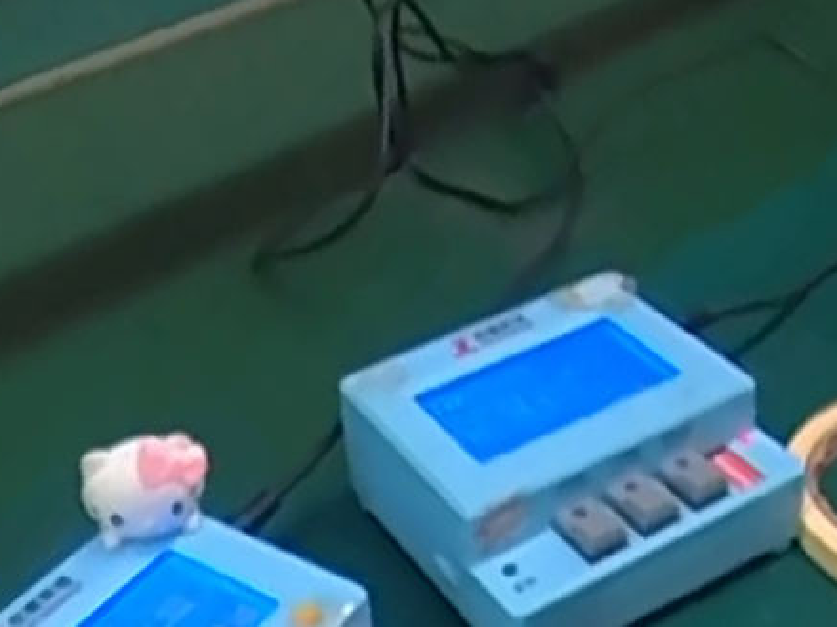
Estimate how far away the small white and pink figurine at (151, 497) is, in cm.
37.4
